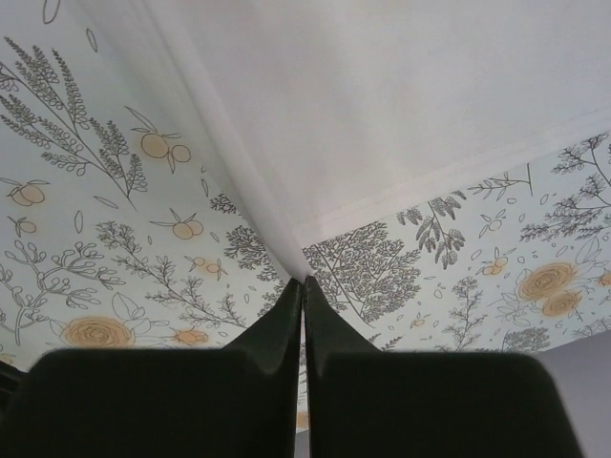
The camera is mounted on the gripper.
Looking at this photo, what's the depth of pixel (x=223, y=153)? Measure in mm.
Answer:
159 mm
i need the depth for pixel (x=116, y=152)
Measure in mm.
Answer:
156 mm
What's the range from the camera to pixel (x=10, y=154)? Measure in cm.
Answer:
15.0 cm
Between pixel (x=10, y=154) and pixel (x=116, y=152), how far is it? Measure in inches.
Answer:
1.6 in
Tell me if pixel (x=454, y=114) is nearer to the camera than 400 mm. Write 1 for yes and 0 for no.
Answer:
1
